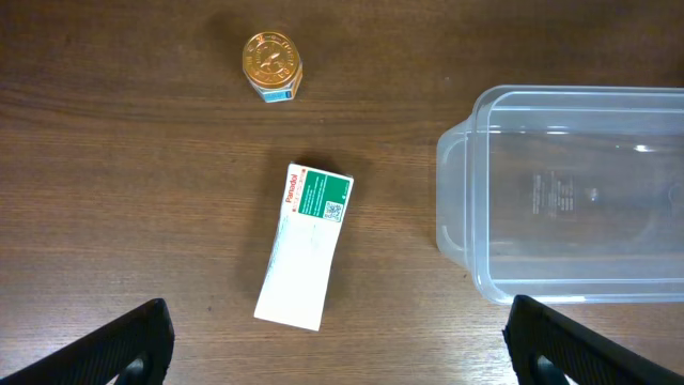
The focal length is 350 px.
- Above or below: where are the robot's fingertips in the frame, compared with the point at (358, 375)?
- Above
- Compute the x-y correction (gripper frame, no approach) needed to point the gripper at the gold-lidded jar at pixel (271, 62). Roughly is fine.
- 5 cm left, then 5 cm up
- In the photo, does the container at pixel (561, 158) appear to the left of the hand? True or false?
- False
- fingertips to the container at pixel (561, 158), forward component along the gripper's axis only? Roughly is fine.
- 23 cm
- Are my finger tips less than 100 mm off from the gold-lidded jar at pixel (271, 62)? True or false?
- False
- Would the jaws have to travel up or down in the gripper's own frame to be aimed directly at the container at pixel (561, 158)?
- Down
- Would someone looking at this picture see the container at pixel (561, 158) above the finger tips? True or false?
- True
